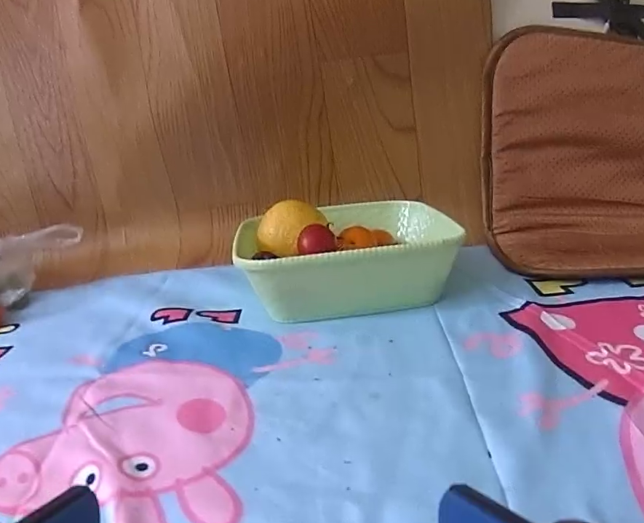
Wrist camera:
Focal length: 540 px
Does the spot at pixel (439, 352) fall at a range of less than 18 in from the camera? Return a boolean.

true

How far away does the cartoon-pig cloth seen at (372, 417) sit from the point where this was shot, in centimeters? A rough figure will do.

27 cm

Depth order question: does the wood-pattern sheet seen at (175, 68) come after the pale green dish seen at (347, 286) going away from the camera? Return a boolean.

true

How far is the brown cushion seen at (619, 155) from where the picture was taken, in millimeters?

522 mm

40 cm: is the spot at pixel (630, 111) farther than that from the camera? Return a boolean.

true

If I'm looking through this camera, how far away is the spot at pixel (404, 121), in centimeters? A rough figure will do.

55 cm

